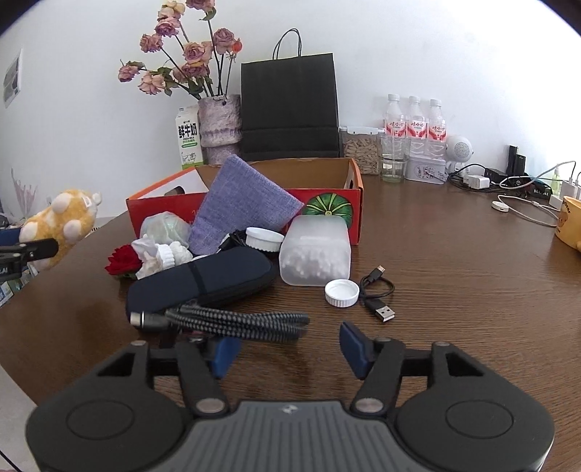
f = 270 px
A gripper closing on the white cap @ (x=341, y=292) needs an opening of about 3.0 cm.
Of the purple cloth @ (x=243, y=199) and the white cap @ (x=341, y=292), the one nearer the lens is the white cap.
